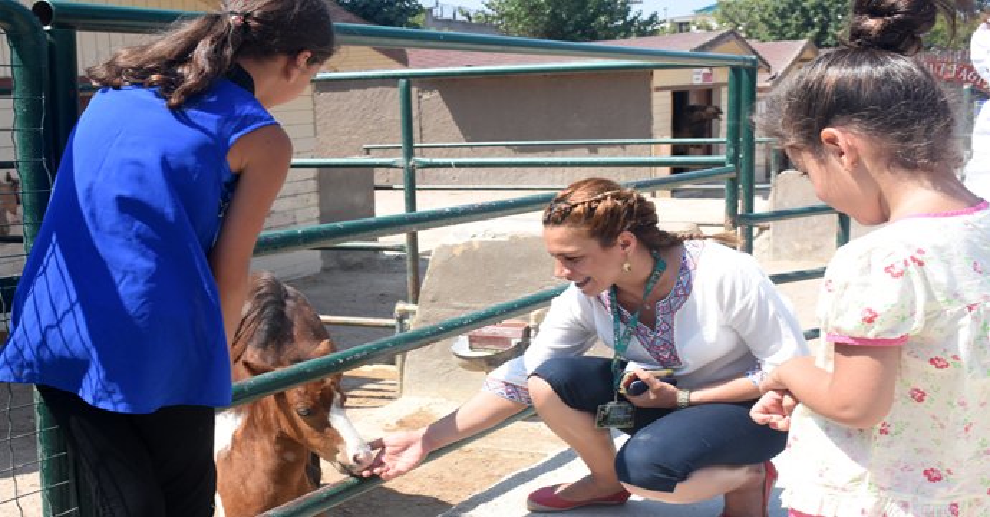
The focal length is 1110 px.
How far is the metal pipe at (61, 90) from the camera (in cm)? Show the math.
Edges: (54, 27), (56, 169)
Physical size: about 23.6 cm
Size in pixels = sqrt((56 - 54)^2 + (169 - 27)^2) = 142 px
Distance from the camera = focal length * physical size / size in pixels = 1110 * 23.6 / 142 = 184.5 cm
